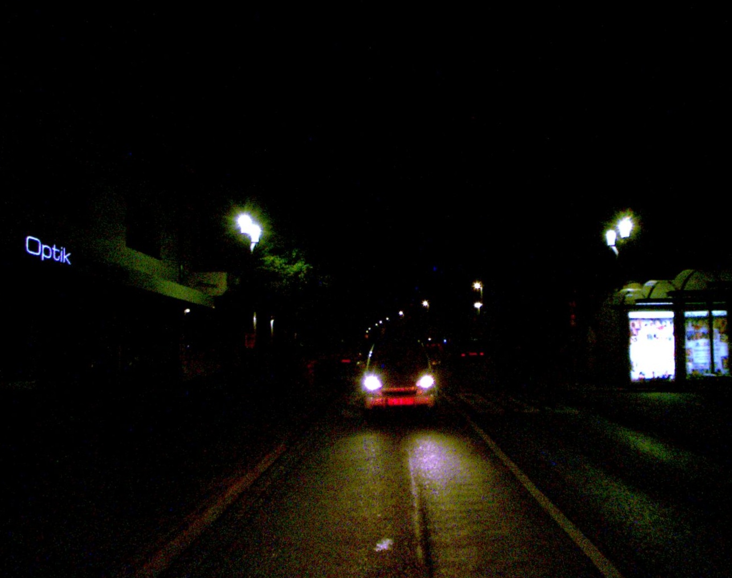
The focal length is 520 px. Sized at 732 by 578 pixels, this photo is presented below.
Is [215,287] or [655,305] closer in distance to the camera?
[655,305]

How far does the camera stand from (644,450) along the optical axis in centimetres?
739

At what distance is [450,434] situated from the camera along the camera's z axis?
8769mm

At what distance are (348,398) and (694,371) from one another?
1316 cm

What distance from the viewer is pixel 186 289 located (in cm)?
1910

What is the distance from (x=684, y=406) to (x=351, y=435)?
7567mm

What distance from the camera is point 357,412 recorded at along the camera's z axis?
38.6ft

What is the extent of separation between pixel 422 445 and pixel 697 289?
6.96 meters

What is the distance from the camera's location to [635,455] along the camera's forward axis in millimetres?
6948

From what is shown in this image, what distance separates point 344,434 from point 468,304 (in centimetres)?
6214

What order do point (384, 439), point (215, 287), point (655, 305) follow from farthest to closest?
point (215, 287) > point (655, 305) > point (384, 439)

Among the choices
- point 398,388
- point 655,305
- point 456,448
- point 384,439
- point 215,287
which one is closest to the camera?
point 456,448

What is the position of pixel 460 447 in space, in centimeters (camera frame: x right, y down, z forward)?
(144, 239, 762)

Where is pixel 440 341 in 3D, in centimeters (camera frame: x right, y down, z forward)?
(899, 624, 6214)

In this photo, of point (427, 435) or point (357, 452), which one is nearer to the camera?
point (357, 452)

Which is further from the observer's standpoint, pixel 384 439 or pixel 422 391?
pixel 422 391

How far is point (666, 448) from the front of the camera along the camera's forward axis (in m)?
7.63

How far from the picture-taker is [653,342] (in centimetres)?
1325

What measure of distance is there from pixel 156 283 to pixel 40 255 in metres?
4.46

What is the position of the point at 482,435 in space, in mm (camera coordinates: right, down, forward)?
(1981, 2479, 8548)

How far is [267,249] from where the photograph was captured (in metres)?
18.1

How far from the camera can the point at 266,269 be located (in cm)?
1816

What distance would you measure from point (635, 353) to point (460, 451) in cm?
826
